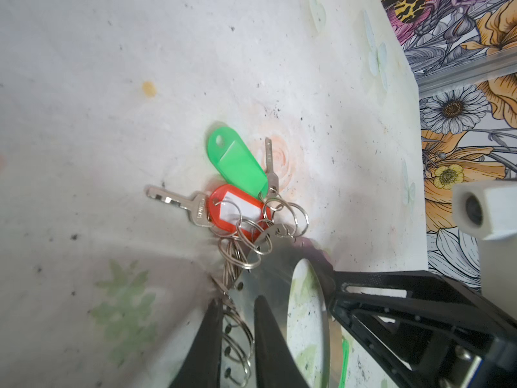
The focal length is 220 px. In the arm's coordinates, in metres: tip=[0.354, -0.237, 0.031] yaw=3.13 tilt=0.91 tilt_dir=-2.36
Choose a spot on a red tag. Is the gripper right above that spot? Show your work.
Red tag: at (226, 209)
Where the gripper would land: (212, 300)
Offset right in the picture ≈ 0.004 m
Offset up in the picture ≈ 0.042 m
Picture right, in the arm's axes = (cos(yaw), sin(yaw)) = (cos(3.13), sin(3.13)) = (-1.000, 0.012)
Picture up, in the arm's axes = (-sin(yaw), cos(yaw)) = (-0.012, -1.000)
Move = offset right * picture right + offset up * picture up = 0.004 * (-1.000, 0.012) + 0.042 * (-0.012, -1.000) = (-0.005, -0.042) m
New position = tip + move = (0.354, -0.237) + (-0.005, -0.042) = (0.349, -0.279) m
Length of the move = sqrt((-0.005)^2 + (-0.042)^2) = 0.042 m
Lined up (within 0.02 m)? 0.042 >= 0.02, so no
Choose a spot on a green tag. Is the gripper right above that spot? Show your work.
Green tag: at (237, 164)
Where the gripper would land: (212, 300)
Offset right in the picture ≈ 0.011 m
Offset up in the picture ≈ 0.066 m
Picture right, in the arm's axes = (cos(yaw), sin(yaw)) = (cos(3.13), sin(3.13)) = (-1.000, 0.012)
Picture up, in the arm's axes = (-sin(yaw), cos(yaw)) = (-0.012, -1.000)
Move = offset right * picture right + offset up * picture up = 0.011 * (-1.000, 0.012) + 0.066 * (-0.012, -1.000) = (-0.012, -0.066) m
New position = tip + move = (0.354, -0.237) + (-0.012, -0.066) = (0.342, -0.303) m
Length of the move = sqrt((-0.012)^2 + (-0.066)^2) = 0.067 m
Lined up (within 0.02 m)? 0.067 >= 0.02, so no
